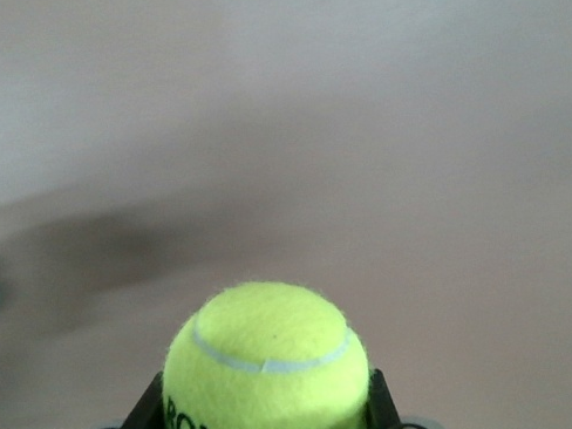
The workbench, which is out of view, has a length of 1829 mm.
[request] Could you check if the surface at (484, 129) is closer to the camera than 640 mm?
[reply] Yep
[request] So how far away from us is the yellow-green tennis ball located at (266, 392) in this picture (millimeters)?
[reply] 122
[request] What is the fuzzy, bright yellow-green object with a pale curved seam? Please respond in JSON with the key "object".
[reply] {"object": "tennis ball"}
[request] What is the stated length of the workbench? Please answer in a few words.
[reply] 1829 mm
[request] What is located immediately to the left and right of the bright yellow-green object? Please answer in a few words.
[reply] Black gripper fingers
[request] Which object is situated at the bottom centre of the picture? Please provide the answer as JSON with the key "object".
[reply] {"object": "tennis ball"}
